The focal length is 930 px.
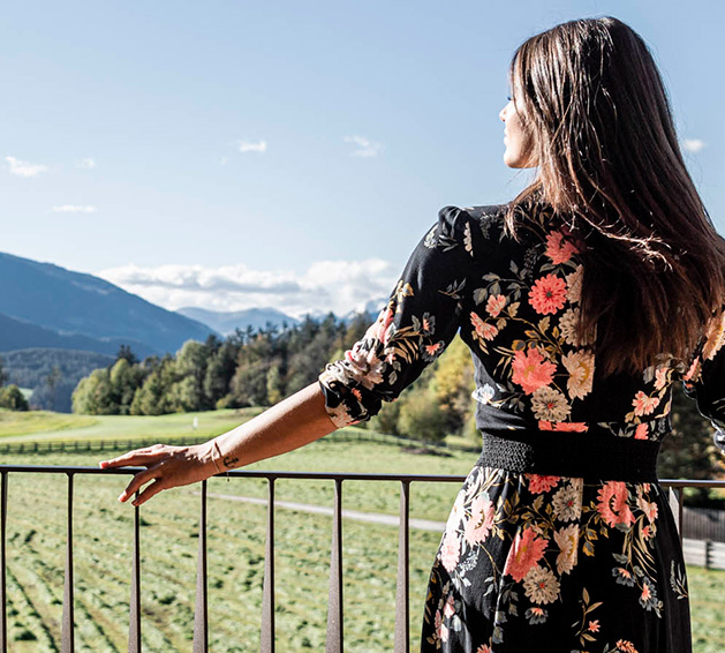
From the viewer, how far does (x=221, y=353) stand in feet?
129

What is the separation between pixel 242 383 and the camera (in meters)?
38.5

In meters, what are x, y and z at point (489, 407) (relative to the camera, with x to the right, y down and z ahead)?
(0.15, 0.10, 1.17)

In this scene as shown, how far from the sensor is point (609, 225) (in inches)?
43.3

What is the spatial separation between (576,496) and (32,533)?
94.2 ft

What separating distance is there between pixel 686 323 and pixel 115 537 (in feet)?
86.3

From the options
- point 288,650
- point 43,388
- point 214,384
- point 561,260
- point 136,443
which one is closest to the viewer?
point 561,260

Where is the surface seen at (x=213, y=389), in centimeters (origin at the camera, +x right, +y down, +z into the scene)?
(-621, 262, 3828)

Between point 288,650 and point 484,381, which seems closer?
point 484,381

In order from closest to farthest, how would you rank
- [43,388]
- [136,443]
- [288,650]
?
[288,650]
[136,443]
[43,388]

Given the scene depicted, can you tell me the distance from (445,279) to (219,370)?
125ft

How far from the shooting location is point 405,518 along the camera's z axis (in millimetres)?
1580

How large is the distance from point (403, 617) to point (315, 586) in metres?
21.9

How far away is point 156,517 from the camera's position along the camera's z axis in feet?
86.0

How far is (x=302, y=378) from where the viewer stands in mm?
36868

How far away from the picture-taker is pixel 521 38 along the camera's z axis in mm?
1244

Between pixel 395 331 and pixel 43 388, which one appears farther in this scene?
pixel 43 388

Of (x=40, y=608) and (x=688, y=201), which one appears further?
(x=40, y=608)

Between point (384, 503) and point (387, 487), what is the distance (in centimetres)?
502

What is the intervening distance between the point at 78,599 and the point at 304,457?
41.6ft

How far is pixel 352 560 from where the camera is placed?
23427 mm

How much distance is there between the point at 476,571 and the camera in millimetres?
1169

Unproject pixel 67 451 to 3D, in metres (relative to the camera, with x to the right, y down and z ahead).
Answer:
(-9.72, 4.13, 29.84)
